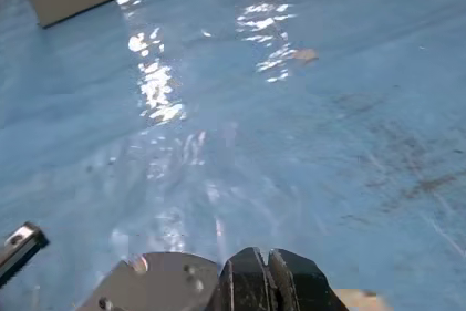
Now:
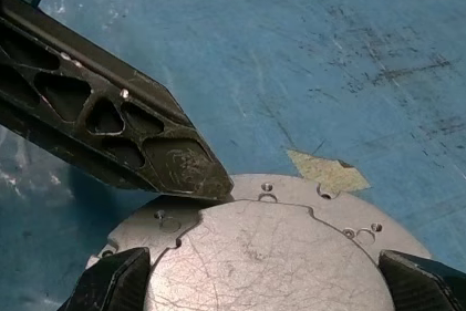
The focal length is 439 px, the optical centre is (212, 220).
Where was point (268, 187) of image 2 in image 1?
out of view
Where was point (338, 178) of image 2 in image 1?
[358, 309]
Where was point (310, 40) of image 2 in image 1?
[348, 164]
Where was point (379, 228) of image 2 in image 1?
out of view
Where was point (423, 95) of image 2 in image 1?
[463, 204]
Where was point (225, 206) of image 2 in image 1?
out of view
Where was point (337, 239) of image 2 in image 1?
out of view
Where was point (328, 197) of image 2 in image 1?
out of view
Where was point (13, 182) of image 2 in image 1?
out of view
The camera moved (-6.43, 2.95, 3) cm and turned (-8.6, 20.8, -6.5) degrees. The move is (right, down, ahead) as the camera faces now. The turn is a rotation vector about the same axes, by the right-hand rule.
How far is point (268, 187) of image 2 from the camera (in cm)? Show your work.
Match in image 1: out of view, so can't triangulate
Estimated depth: about 12.6 cm
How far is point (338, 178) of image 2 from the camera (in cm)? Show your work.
Match in image 1: (358, 309)
Lens distortion: small
Without the rotation = (358, 309) rotated by (8.6, -20.8, 6.5) degrees = (186, 245)
Disparity in x = 186 - 338 = -152 px
Pixels from centre = 186 - 212 = -26 px
Depth = (focal length * move right - pixels from centre * move ahead) / disparity = (439 * (-6.43) - (-26) * 3) / (-152) = (-2822.77 - (-78)) / (-152) = -2744.77 / (-152) = 18.1 cm
